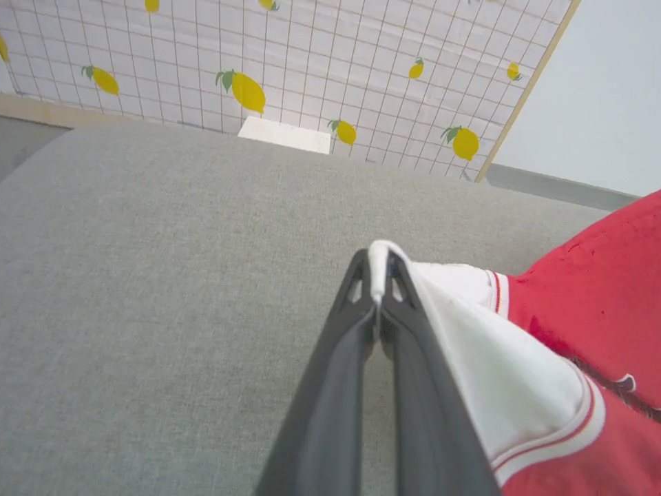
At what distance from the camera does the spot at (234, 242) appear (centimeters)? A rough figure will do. Around 28cm.
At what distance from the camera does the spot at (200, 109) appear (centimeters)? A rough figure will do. Around 87cm.
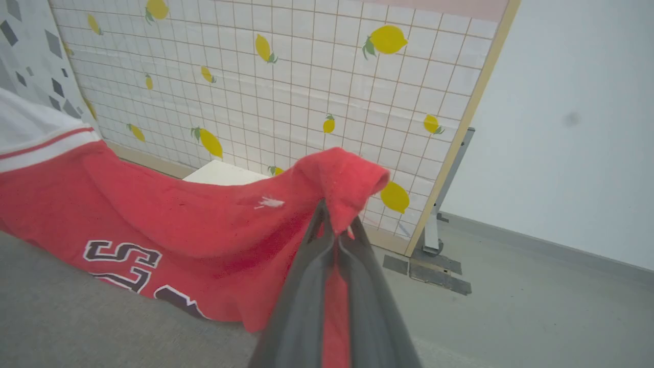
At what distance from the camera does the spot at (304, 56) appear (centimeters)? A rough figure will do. Around 56cm.
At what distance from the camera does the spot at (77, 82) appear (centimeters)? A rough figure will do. Around 88cm.
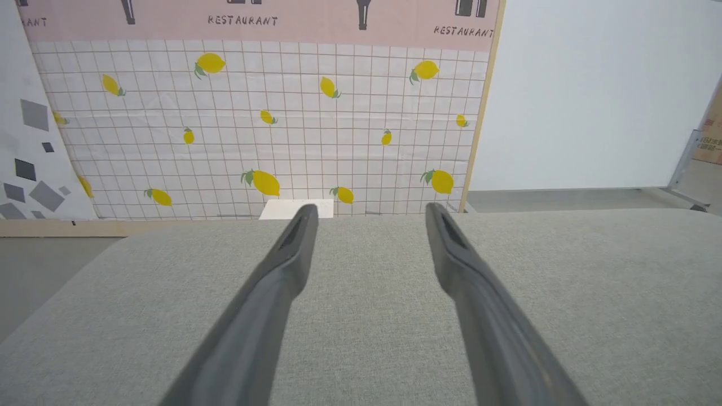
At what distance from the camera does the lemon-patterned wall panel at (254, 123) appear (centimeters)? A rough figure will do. Around 80cm.
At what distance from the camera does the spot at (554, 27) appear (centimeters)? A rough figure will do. Around 90cm.
